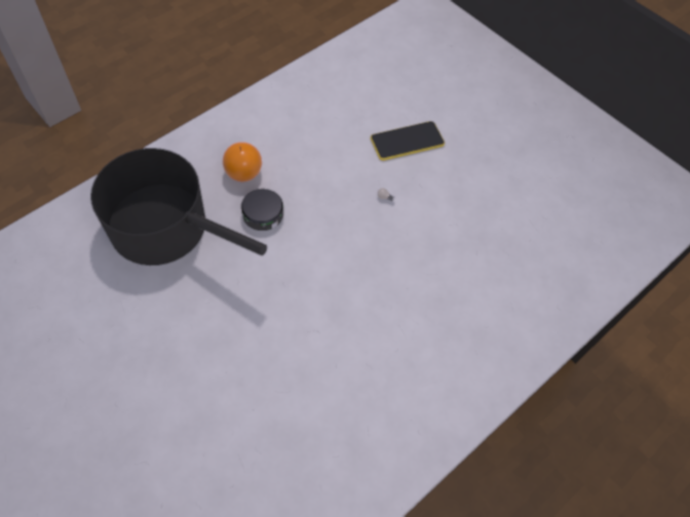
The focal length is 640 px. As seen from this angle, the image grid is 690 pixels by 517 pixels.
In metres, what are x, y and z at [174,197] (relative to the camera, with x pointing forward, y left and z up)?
(1.302, 0.350, 0.125)

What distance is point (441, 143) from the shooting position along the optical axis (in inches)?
55.40

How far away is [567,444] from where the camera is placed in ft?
6.639

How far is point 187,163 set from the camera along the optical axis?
3.988 ft

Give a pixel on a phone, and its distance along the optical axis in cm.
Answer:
(407, 141), 140.5 cm

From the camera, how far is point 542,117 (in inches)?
57.94

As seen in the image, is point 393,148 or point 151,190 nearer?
point 151,190

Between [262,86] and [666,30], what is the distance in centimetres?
83.5

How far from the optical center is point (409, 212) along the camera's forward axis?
1.321m

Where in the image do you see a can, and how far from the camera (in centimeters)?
[262,209], 126.2 centimeters

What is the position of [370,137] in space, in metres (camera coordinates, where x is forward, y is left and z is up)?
(1.406, -0.054, 0.263)

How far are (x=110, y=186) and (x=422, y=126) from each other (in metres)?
0.673

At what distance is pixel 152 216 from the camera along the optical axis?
4.184 ft

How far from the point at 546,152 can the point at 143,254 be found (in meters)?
0.876

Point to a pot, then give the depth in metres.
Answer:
[155, 205], 1.289 metres

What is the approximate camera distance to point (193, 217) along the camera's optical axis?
1.146 metres

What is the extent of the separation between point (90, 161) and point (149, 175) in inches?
52.53

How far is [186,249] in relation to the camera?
1227mm
